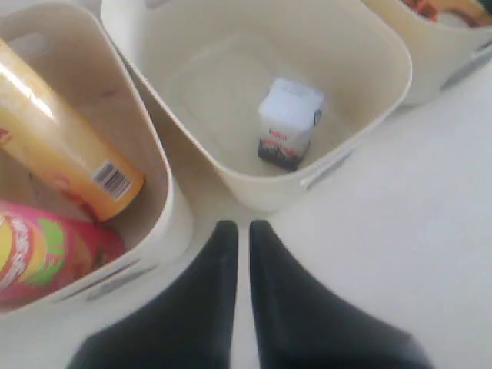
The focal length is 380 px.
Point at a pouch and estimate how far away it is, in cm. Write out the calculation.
Pixel: (288, 123)
Opposite edges: (259, 113), (312, 133)
Apparent span = √((312 - 259)² + (133 - 113)²) = 57 px
Actual span ≈ 5.1 cm
Depth = focal length · actual span / apparent span = 380 · 5.1 / 57 = 34.0 cm
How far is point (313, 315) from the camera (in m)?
0.07
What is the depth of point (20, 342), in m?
0.38
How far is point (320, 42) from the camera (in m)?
0.38
